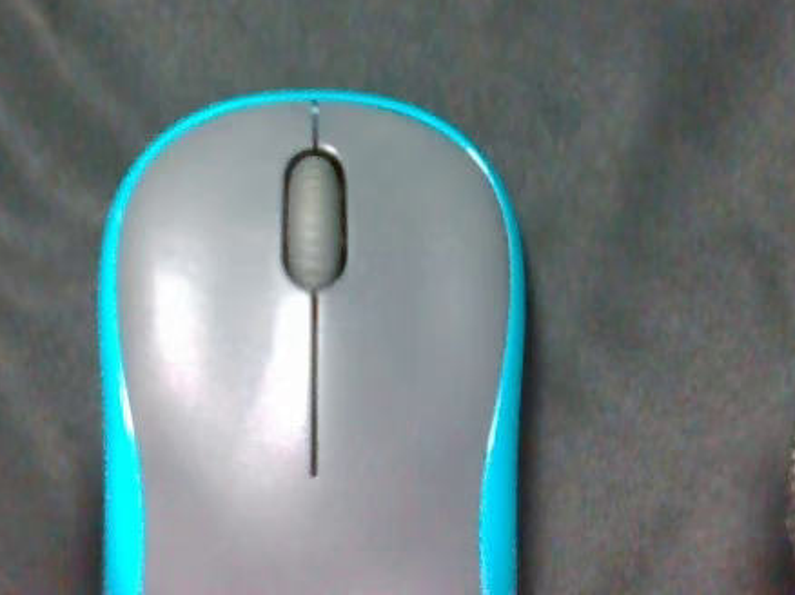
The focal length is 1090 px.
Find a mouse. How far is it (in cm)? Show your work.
Location: (314, 276)
Edges: (100, 342), (523, 342)
Span in the image = 523 - 100 = 423 px
Actual span: about 5.4 cm
Distance from the camera = focal length * actual span / span in the image = 1090 * 5.4 / 423 = 13.9 cm
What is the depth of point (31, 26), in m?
0.16
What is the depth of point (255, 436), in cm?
12.6
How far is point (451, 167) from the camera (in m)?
0.15
